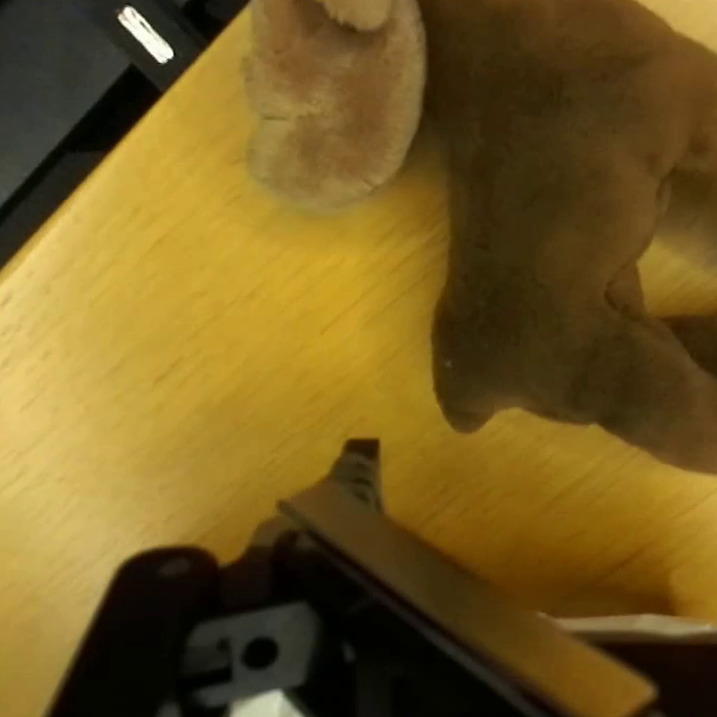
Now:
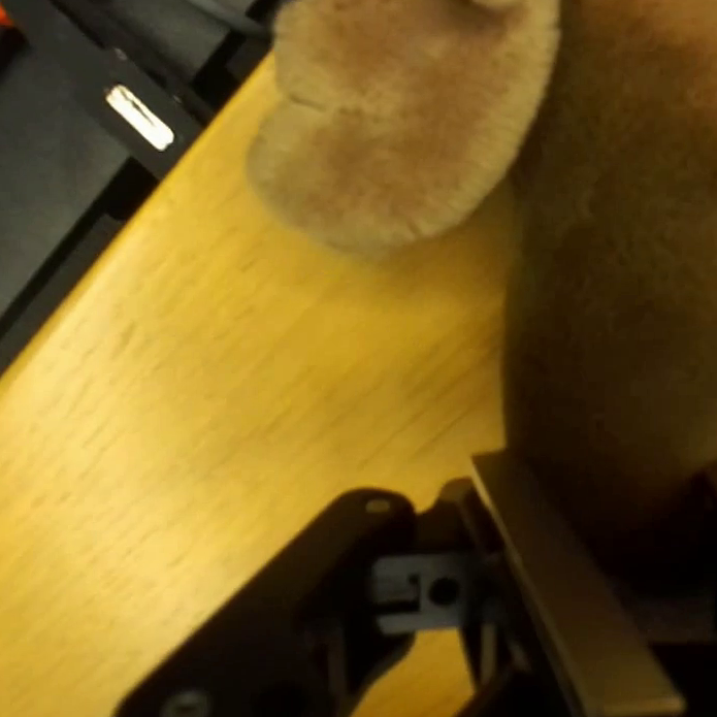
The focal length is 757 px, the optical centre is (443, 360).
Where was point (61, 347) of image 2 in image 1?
[77, 218]
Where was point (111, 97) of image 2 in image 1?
[122, 16]
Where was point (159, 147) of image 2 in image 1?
[160, 60]
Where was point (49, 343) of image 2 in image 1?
[67, 214]
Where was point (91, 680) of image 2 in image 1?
[86, 508]
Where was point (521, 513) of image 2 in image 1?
on the gripper
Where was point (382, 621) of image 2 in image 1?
on the gripper
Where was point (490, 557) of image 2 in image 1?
on the gripper
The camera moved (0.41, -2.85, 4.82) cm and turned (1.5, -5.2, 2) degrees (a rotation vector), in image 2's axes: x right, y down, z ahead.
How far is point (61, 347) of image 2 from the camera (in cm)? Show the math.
In image 1: (77, 218)
Lens distortion: small
With the camera's turn undone = (77, 218) rotated by (-1.5, 5.2, -2) degrees = (156, 255)
Shift in x = 156 - 61 = 95 px
Pixels from centre = 156 - 443 = -287 px
Depth = (focal length * move right - pixels from centre * move ahead) / shift = (757 * 0.41 - (-287) * 4.82) / 95 = (310.37 - (-1383.34)) / 95 = 1693.71 / 95 = 17.8 cm
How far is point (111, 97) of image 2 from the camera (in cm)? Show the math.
In image 1: (122, 16)
Lens distortion: small
With the camera's turn undone = (122, 16) rotated by (-1.5, 5.2, -2) degrees = (192, 60)
Shift in x = 192 - 111 = 81 px
Pixels from centre = 192 - 443 = -251 px
Depth = (focal length * move right - pixels from centre * move ahead) / shift = (757 * 0.41 - (-251) * 4.82) / 81 = (310.37 - (-1209.82)) / 81 = 1520.19 / 81 = 18.8 cm
